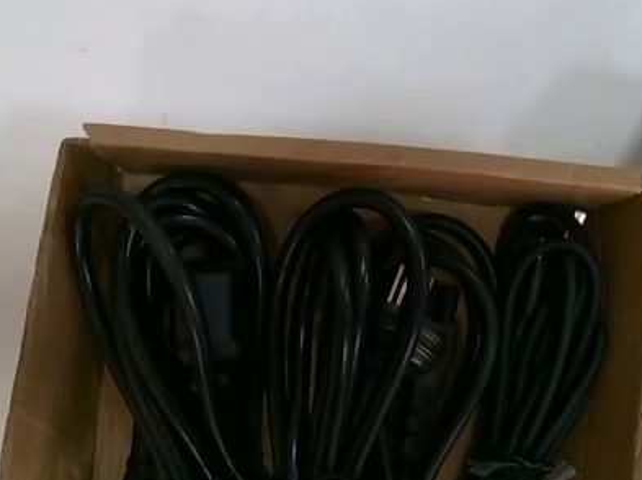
the depth at the spot at [639, 7]? Roughly is fine.
=> approximately 26cm
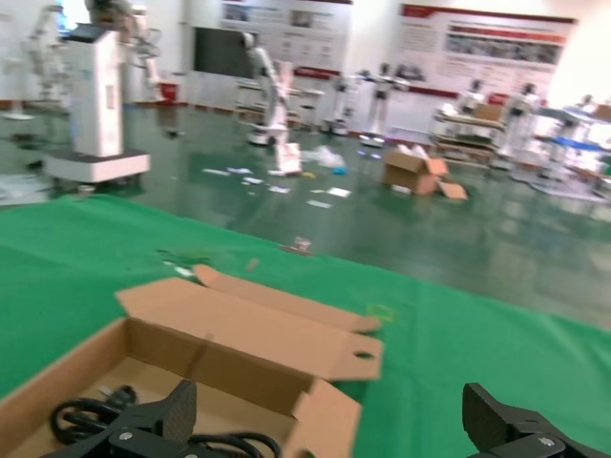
the depth at the spot at [278, 354]? Roughly is fine.
=> approximately 40cm
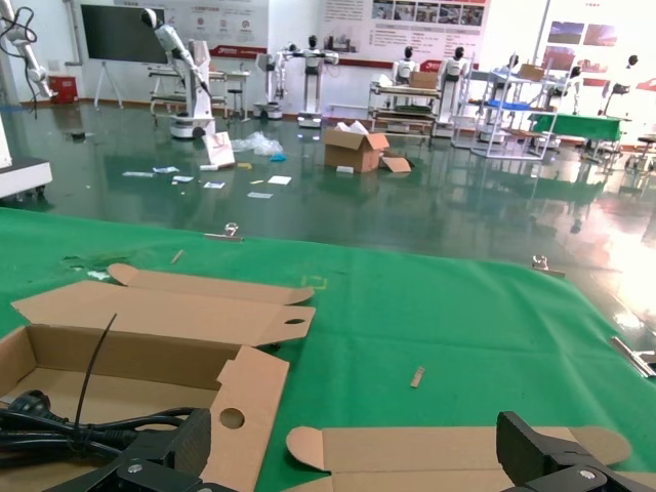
the depth at the spot at [599, 113]? Roughly is fine.
=> approximately 493cm
